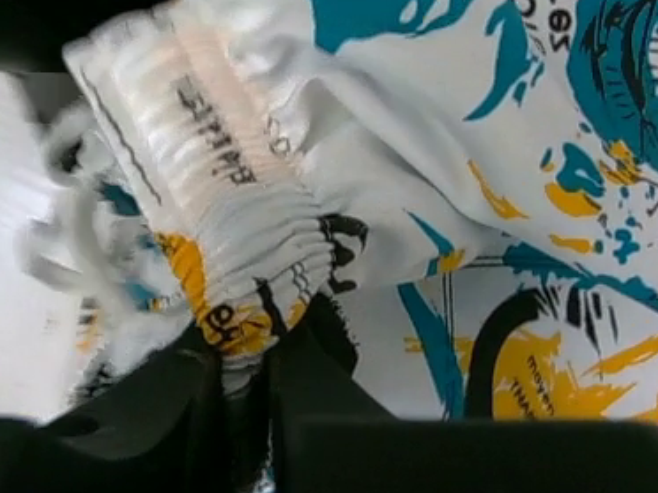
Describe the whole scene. A crumpled white garment with teal, yellow and black printed shapes and lettering fills most of the view. Part of it is gathered into tight folds near the dark gripper at the bottom. A pale surface shows at the left edge, and the top left corner is dark.
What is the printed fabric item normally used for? Wearing as clothing
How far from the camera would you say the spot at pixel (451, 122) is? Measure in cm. Approx. 14.2 cm
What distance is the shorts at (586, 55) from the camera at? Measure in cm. Approx. 15.5 cm
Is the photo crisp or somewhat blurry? Somewhat blurry
